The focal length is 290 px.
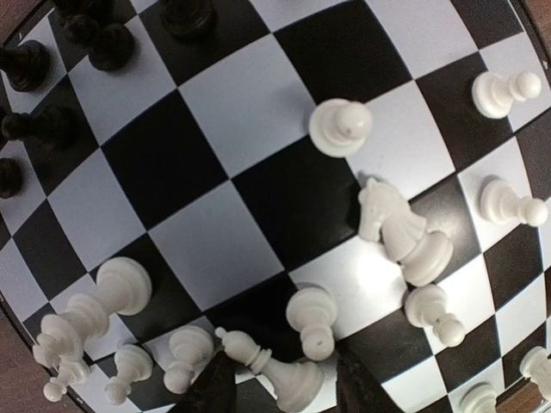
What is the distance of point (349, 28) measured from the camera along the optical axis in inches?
2.86

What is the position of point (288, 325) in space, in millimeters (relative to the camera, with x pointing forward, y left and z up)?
(91, -2, -36)

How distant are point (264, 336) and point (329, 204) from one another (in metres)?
0.049

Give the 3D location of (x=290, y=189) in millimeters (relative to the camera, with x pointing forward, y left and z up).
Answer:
(82, -2, 7)

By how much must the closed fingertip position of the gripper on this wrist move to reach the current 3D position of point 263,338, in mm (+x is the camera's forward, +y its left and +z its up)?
(-1, 8, 11)

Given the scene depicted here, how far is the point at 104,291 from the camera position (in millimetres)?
72

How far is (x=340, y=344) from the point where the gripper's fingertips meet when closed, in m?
0.020

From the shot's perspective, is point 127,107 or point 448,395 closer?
point 127,107

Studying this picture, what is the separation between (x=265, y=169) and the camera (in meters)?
0.081

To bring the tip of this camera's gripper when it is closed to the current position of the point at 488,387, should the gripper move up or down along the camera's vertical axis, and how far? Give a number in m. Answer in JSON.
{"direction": "down", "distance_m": 0.031}

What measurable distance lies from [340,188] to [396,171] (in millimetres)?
18

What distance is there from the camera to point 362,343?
0.093 meters

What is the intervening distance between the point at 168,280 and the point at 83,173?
0.150 feet

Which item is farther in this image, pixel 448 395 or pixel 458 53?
pixel 448 395

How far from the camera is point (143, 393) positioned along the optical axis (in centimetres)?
9.9

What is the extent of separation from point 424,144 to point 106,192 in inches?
3.96

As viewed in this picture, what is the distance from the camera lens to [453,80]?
2.98 inches

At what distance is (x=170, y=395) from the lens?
99 mm

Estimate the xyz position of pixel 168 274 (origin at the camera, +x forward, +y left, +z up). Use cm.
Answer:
(8.7, 3.7, -1.9)

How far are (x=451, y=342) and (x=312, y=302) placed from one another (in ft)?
0.142

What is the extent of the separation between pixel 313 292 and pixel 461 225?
0.179 feet

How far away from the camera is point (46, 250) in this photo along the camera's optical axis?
0.085 meters

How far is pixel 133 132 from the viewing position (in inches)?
3.06

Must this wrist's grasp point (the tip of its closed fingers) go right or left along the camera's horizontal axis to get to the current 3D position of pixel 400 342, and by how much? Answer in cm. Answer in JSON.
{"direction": "right", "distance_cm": 4.2}
